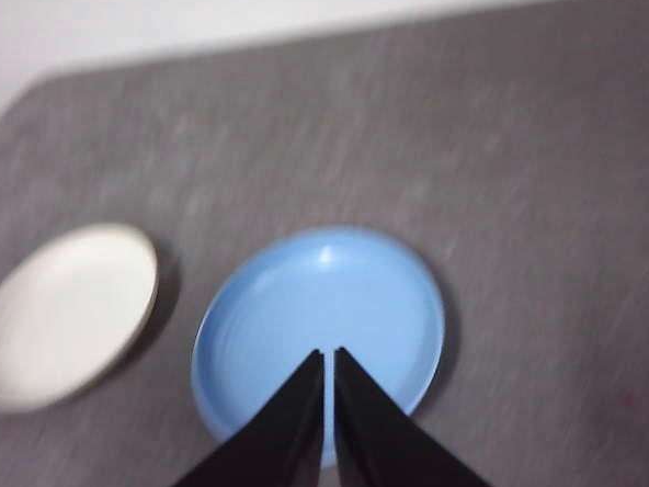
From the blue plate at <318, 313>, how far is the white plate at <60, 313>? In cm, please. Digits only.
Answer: 27.7
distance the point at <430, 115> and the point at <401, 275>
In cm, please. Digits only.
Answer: 21.7
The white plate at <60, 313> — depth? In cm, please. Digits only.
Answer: 50.4
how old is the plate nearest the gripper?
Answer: Can't tell from a photo.
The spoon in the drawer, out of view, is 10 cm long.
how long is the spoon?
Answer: The spoon is 10 cm long.
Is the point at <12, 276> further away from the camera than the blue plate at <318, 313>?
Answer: Yes.
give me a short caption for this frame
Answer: Gripper over two plates on grey surface
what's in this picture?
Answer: A blurry view of a blue plate and a white plate on a dark grey surface, with black gripper fingers at the bottom.
